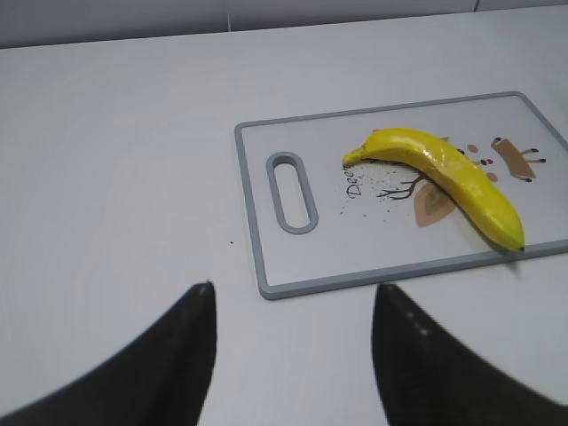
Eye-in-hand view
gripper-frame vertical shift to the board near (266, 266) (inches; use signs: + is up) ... -4.6
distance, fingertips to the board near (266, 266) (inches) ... 10.4
